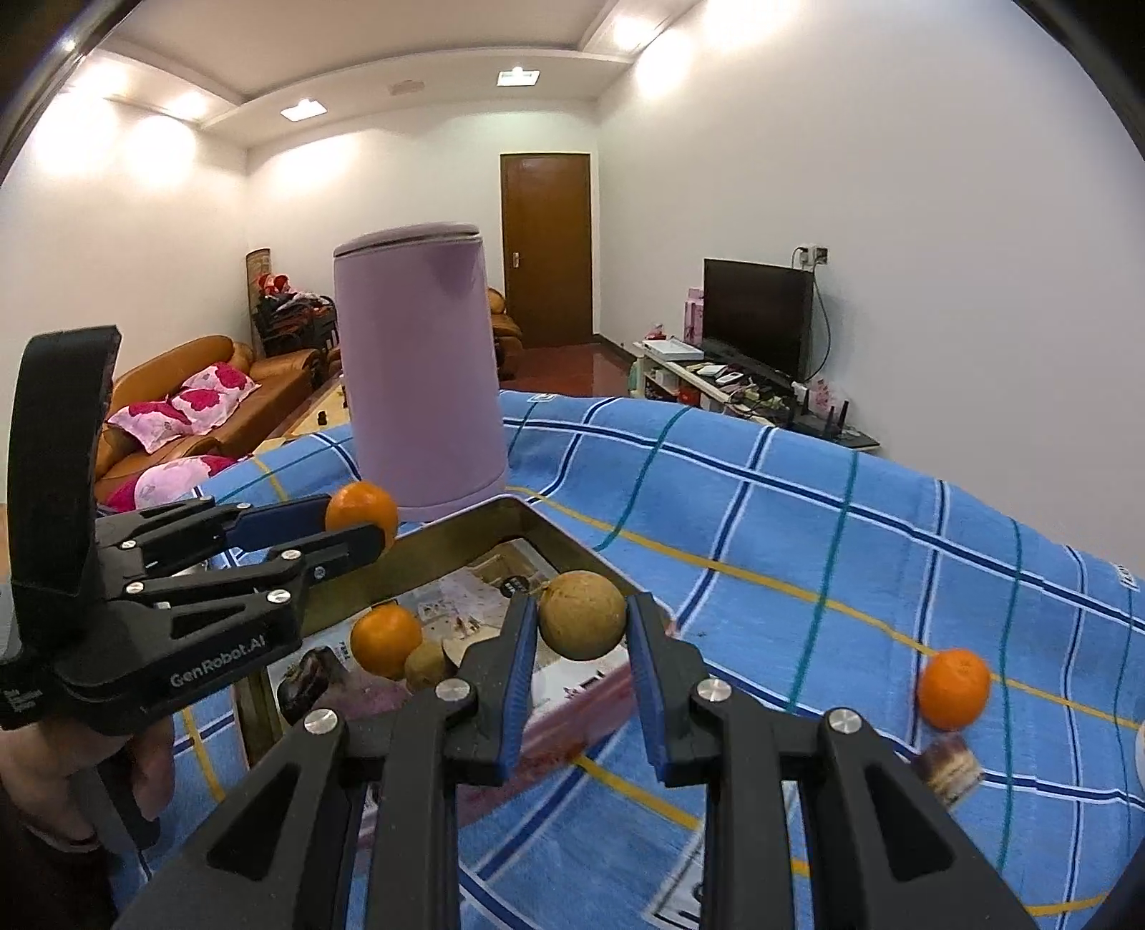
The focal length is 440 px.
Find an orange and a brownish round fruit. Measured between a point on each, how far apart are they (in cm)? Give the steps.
Orange: at (383, 637), depth ≈ 19.7 cm
Brownish round fruit: at (582, 605), depth ≈ 11.1 cm
Offset in the image plane ≈ 10.8 cm
Depth offset = 19.7 - 11.1 = 8.6 cm
Distance = √(offset in the image plane² + depth offset²) = √(10.8² + 8.6²) = 13.8 cm
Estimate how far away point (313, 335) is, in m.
3.13
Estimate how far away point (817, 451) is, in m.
0.30
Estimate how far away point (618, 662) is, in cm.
22.0
